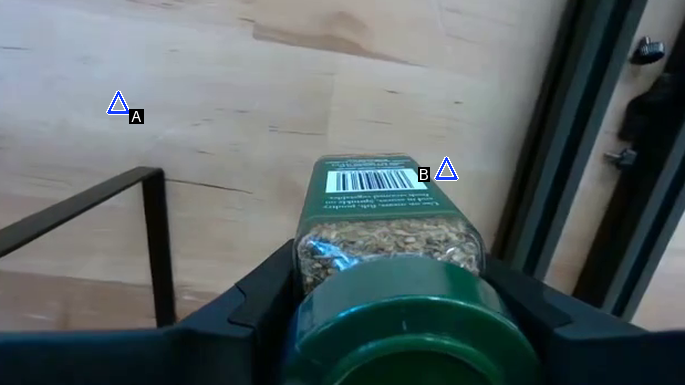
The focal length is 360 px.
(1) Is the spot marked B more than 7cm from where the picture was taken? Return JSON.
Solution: {"estimate": true}
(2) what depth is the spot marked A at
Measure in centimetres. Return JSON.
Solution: {"estimate_cm": 16.6}
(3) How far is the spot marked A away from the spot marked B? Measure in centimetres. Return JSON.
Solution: {"estimate_cm": 15.8}
